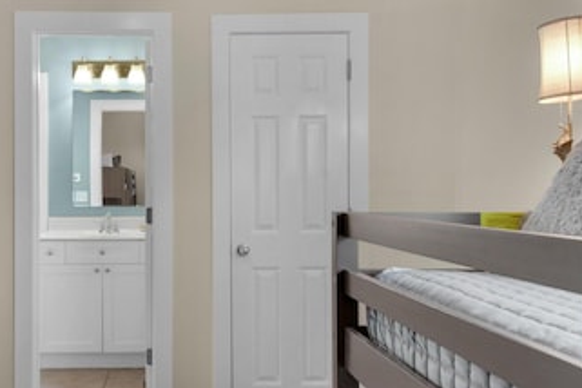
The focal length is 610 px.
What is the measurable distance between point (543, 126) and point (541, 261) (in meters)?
1.82

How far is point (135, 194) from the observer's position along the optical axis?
4.38 metres

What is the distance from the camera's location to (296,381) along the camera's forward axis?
3.18 meters

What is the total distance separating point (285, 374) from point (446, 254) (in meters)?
2.13

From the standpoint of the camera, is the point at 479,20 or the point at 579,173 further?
the point at 479,20

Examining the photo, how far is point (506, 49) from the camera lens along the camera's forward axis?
9.31 feet

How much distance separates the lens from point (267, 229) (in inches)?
124

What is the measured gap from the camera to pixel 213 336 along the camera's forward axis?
3084mm

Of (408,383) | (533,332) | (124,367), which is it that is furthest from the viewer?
(124,367)

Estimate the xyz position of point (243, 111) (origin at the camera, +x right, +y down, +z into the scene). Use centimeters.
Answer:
(-25, -42, 309)

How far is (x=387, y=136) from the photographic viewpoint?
10.6ft

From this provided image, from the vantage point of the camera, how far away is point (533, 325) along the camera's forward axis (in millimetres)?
1090

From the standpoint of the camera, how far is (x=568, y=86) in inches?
79.4

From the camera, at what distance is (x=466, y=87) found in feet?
10.6

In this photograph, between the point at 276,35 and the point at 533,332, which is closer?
the point at 533,332

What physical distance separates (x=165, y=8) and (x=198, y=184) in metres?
0.91

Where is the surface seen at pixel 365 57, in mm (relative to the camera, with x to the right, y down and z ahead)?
(366, -702, 3179)

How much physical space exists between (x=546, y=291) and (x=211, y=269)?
185 centimetres

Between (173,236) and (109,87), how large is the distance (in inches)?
70.1

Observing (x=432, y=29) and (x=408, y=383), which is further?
(x=432, y=29)

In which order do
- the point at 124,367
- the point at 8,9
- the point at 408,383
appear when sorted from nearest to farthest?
the point at 408,383 → the point at 8,9 → the point at 124,367

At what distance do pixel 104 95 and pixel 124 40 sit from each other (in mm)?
427

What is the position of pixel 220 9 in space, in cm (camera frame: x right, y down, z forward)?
(-36, -94, 303)
